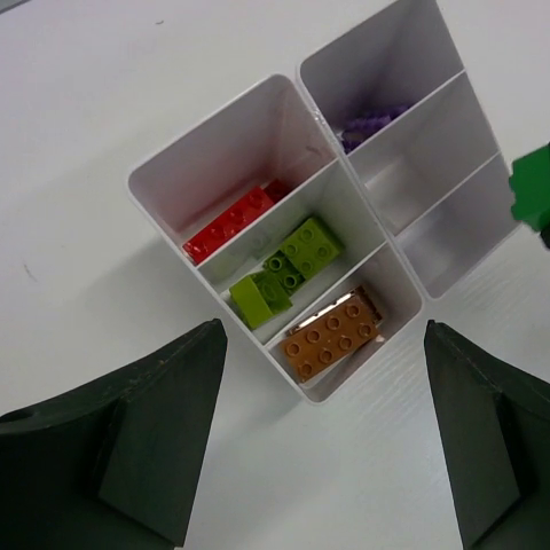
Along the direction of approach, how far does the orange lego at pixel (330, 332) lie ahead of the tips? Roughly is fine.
The orange lego at pixel (330, 332) lies ahead of the gripper tips, along the gripper axis, by 9 cm.
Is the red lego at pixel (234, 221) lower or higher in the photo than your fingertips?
In the photo, the red lego at pixel (234, 221) appears higher than the fingertips.
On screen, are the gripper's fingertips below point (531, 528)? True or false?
False.
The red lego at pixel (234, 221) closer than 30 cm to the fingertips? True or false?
true
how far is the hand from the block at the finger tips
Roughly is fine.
The block sits 17 cm from the gripper's fingertips.
